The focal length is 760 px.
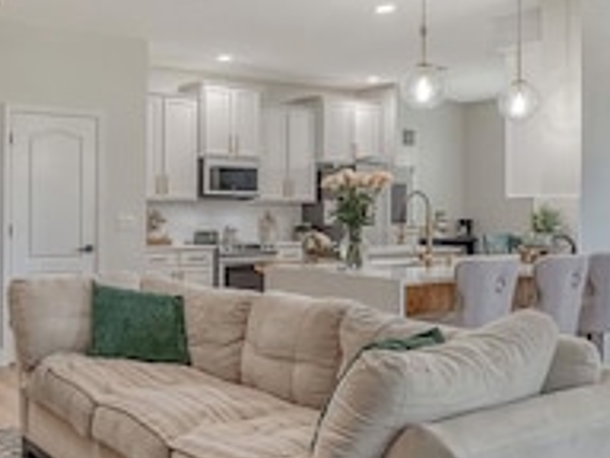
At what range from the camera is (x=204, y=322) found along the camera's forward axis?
3.33m

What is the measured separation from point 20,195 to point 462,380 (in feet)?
13.9

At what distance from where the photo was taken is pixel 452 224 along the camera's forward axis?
1012cm

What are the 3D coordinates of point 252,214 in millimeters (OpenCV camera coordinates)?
(-658, -161, 8168)

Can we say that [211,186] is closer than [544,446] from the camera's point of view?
No

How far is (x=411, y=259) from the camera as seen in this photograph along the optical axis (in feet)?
18.0

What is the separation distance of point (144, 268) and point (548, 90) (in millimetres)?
3246

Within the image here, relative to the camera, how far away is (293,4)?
209 inches

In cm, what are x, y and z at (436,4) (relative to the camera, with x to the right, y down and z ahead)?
(83, -157, 553)

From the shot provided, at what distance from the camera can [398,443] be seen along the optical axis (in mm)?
1787

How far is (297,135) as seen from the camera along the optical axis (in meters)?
8.11

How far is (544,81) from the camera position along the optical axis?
17.9 ft

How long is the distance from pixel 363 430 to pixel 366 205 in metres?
2.91

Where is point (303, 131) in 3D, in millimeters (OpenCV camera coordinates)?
(-120, -1037, 8160)

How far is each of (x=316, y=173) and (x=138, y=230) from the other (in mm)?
2707

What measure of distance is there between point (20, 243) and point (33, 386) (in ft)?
7.92

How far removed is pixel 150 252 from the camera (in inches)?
265

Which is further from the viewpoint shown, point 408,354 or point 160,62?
point 160,62

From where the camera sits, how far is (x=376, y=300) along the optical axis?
422 centimetres

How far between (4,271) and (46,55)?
165 centimetres
